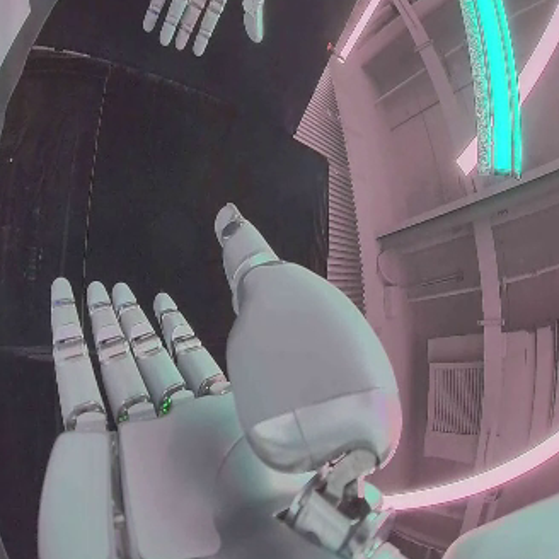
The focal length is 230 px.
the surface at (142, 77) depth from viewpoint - 62.1 centimetres
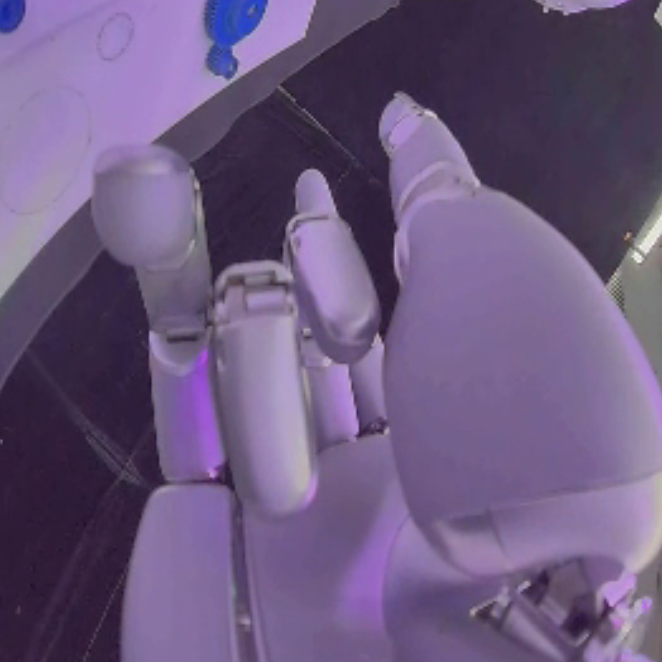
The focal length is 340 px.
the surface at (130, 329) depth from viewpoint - 66.2 centimetres
